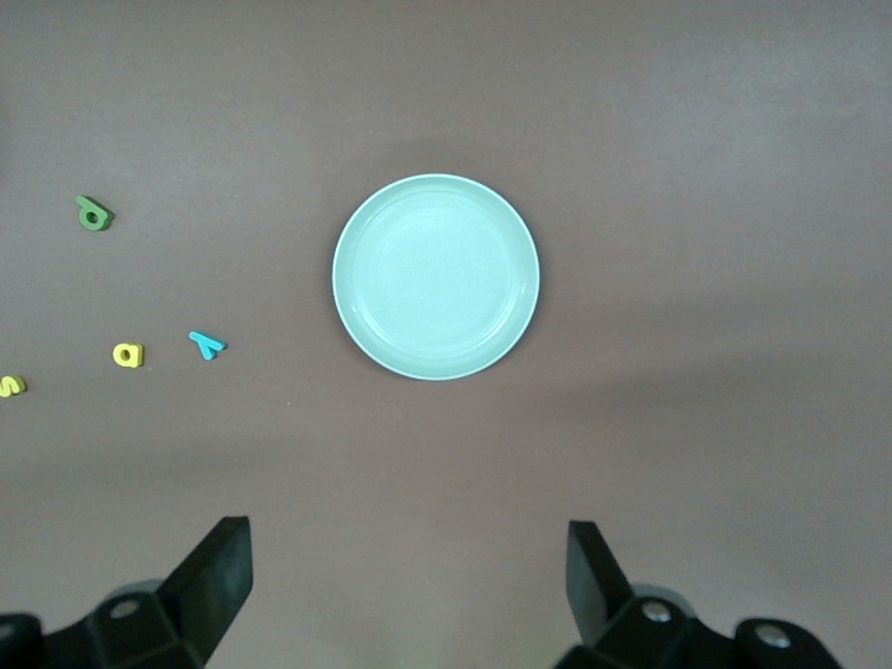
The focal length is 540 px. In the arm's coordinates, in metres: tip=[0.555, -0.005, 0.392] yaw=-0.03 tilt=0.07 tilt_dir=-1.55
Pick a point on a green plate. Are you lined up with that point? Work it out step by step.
Green plate: pixel (436, 276)
Going straight down, the gripper lands at: (433, 324)
Error right in the image ~ 0.005 m
Error up in the image ~ 0.048 m
Image right, in the arm's axes = (cos(yaw), sin(yaw)) = (cos(-0.03), sin(-0.03)) = (1.000, -0.030)
Image up, in the arm's axes = (-sin(yaw), cos(yaw)) = (0.030, 1.000)
Move = error right * image right + error up * image up = 0.005 * (1.000, -0.030) + 0.048 * (0.030, 1.000) = (0.006, 0.048) m
New position = tip + move = (0.555, -0.005) + (0.006, 0.048) = (0.561, 0.043) m
Length of the move = sqrt(0.006**2 + 0.048**2) = 0.048 m
Lined up (within 0.02 m)? 0.048 >= 0.02, so no
